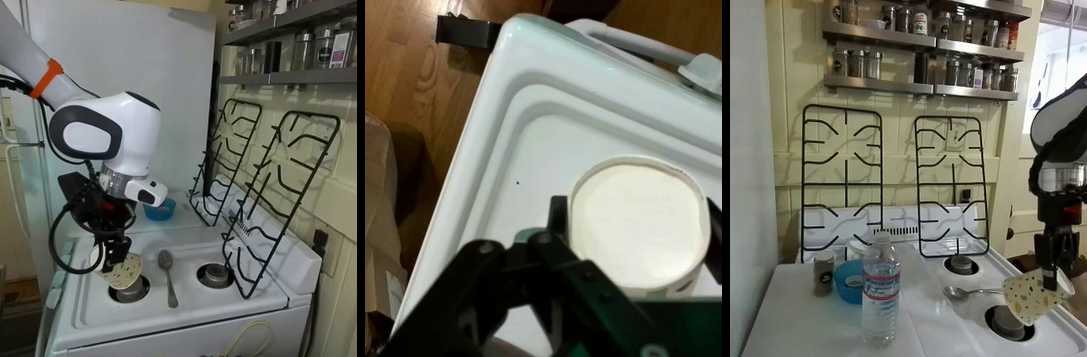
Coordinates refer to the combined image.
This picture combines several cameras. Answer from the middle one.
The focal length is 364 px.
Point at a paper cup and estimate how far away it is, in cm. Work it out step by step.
Position in the image: (638, 223)
Endpoints: (583, 176), (699, 267)
Size in pixels = √((699 - 583)² + (267 - 176)²) = 147 px
True size ≈ 6.2 cm
Distance from the camera = focal length × true size / size in pixels = 364 × 6.2 / 147 = 15.4 cm
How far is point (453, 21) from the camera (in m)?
1.000
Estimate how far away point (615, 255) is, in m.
0.145
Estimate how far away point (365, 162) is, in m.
0.520
